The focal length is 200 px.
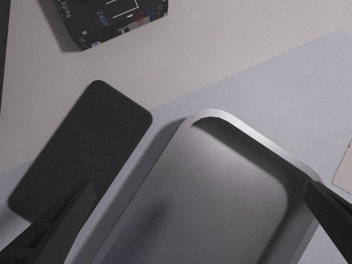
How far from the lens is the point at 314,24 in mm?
219

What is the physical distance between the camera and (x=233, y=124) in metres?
0.17

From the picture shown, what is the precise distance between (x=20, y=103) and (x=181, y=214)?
0.18 meters

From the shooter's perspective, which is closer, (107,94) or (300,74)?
(107,94)

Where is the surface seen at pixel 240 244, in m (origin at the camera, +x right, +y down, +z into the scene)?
(0.063, 0.110, 0.199)

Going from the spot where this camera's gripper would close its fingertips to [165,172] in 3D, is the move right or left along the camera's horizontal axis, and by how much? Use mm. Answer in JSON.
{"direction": "left", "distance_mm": 21}

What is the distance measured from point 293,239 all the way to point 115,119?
0.20 metres

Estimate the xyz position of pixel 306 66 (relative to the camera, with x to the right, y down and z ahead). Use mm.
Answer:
(138, -69, 216)

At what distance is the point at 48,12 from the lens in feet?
0.65

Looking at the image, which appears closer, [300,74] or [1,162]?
[1,162]

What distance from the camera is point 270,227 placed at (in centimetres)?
20.2

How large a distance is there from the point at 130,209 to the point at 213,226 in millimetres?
85

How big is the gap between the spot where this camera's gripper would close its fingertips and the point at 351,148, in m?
0.21

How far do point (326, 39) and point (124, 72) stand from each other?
216 millimetres

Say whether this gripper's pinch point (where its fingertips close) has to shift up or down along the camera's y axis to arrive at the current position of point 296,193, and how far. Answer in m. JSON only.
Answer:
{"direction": "down", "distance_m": 0.033}

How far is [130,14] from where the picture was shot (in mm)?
181

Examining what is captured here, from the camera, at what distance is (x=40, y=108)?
0.19 metres

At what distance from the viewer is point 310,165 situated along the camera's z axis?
0.21 m

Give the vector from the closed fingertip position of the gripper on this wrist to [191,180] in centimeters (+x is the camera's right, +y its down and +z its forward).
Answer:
(0.3, 1.8, 9.7)

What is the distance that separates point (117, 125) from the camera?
19.0 cm

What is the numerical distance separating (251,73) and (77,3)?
0.17 m

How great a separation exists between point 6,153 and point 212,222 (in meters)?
0.20

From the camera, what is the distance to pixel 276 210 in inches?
8.02

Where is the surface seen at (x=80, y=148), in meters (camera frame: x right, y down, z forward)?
(-0.087, 0.015, 0.187)
